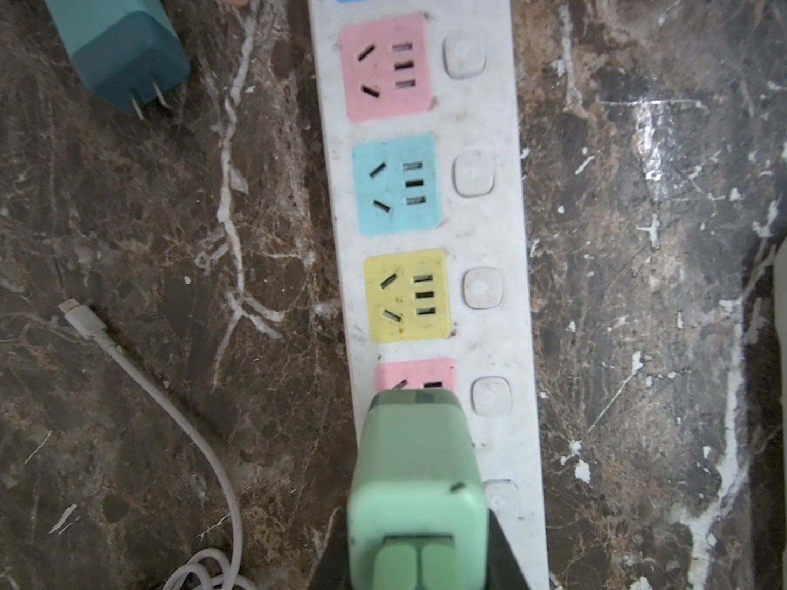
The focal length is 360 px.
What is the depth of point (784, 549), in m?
0.17
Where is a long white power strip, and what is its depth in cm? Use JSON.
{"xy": [415, 60], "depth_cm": 14.0}
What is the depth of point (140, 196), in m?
0.19
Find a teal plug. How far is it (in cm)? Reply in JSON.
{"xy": [120, 37], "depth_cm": 15.5}
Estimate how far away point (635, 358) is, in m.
0.17
